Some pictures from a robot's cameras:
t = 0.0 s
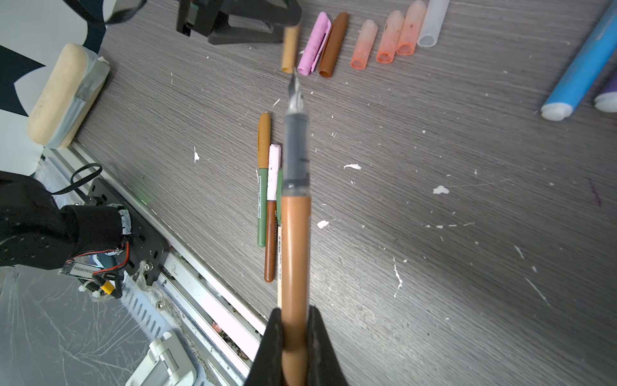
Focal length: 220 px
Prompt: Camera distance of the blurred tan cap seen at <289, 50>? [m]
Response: 0.23m.

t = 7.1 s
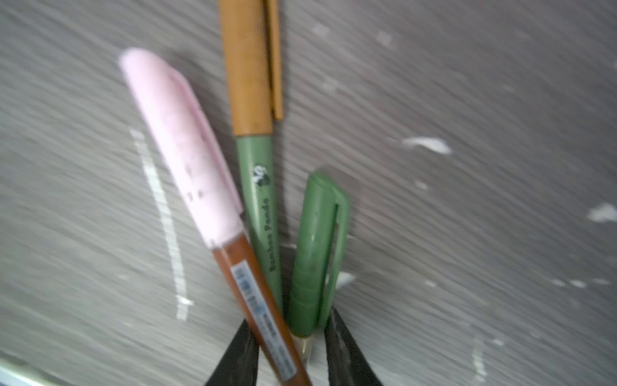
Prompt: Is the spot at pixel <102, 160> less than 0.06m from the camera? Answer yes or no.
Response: No.

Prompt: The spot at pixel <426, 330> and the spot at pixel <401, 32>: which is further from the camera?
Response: The spot at pixel <426, 330>.

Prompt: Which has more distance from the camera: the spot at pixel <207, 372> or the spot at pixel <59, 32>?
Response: The spot at pixel <207, 372>.

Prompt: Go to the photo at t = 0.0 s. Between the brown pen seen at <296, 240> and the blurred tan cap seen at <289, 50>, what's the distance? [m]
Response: 0.22m.

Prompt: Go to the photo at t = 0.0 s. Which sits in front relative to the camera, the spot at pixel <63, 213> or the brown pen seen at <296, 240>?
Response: The brown pen seen at <296, 240>.

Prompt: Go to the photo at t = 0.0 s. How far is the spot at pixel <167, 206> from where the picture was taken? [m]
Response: 0.30m.

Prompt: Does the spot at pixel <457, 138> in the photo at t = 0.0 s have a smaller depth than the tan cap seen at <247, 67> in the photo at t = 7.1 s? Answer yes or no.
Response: No.

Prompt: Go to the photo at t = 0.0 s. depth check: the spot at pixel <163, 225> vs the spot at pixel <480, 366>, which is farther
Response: The spot at pixel <163, 225>.

